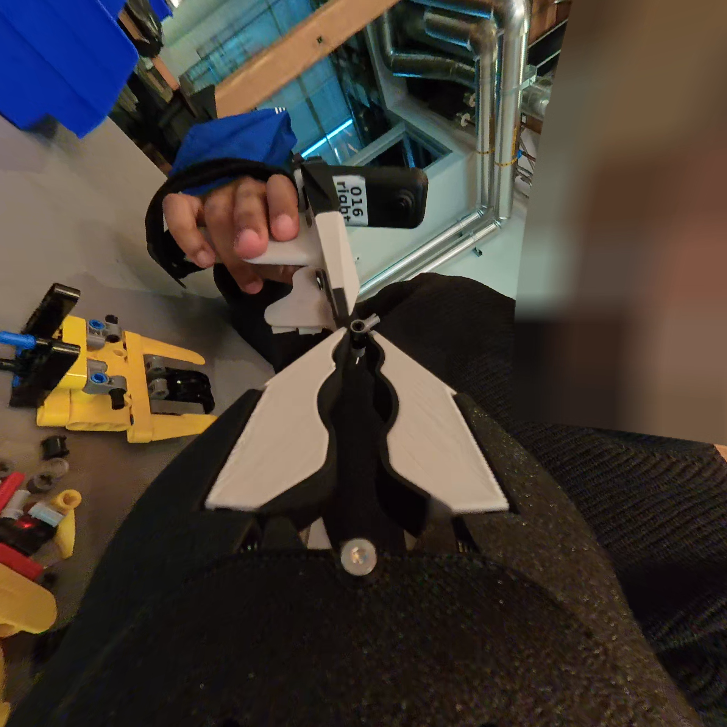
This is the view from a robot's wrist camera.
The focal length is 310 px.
Farther one, the spot at <506, 284> or the spot at <186, 16>?
spot at <186, 16>
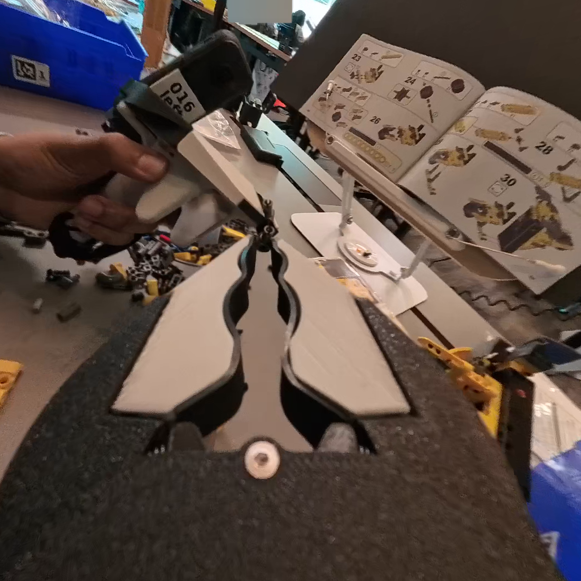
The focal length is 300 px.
Farther one, the spot at <571, 575> or the spot at <359, 354>?
spot at <571, 575>
